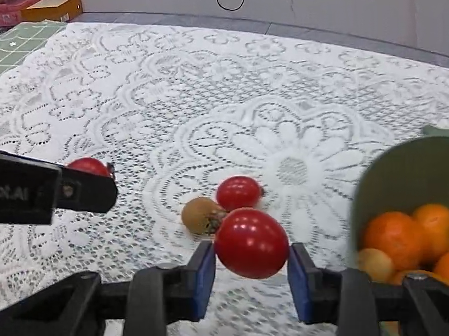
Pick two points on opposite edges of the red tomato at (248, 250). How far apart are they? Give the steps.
Actual size ≈ 2.6 cm
Edges: (237, 274), (267, 214)
Size in the image = √((267 − 237)² + (274 − 214)²) = 67 px
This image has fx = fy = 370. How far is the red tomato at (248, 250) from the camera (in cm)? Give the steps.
Depth = focal length × actual size ÷ size in the image = 370 × 2.6 ÷ 67 = 14.4 cm
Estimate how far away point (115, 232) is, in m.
0.28
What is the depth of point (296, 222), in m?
0.29
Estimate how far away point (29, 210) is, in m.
0.10
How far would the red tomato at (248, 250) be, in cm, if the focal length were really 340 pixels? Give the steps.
Depth = focal length × actual size ÷ size in the image = 340 × 2.6 ÷ 67 = 13.2 cm
